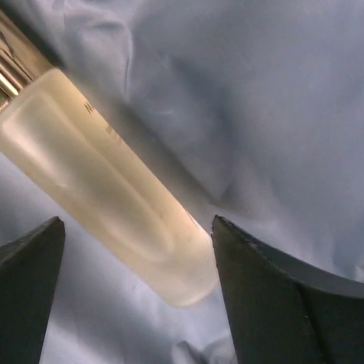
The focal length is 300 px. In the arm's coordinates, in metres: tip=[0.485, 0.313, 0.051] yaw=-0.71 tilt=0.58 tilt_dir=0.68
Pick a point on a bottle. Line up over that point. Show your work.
Bottle: at (108, 196)
Going straight down, the gripper lands at: (138, 223)
Gap right in the picture ≈ -0.014 m
Gap up in the picture ≈ 0.021 m
Picture right, in the arm's axes = (cos(yaw), sin(yaw)) = (cos(-0.71), sin(-0.71)) = (0.758, -0.652)
Picture up, in the arm's axes = (-sin(yaw), cos(yaw)) = (0.652, 0.758)
Move = gap right · picture right + gap up · picture up = -0.014 · (0.758, -0.652) + 0.021 · (0.652, 0.758) = (0.003, 0.025) m
Goal = tip + move = (0.485, 0.313) + (0.003, 0.025) = (0.488, 0.338) m
Length of the move = √(0.003² + 0.025²) = 0.025 m
Lined up to begin with (within 0.02 m)? 0.025 ≥ 0.02, so no
